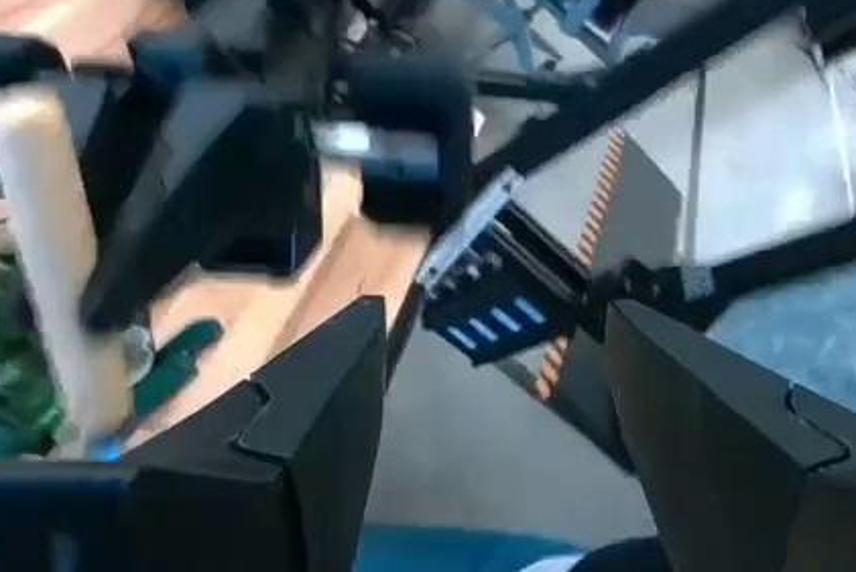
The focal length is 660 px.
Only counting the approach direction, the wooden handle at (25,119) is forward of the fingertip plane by 5.1 centimetres.
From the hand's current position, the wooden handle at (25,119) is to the left.
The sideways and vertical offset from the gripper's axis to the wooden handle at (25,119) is 10.4 centimetres to the left and 2.5 centimetres up.
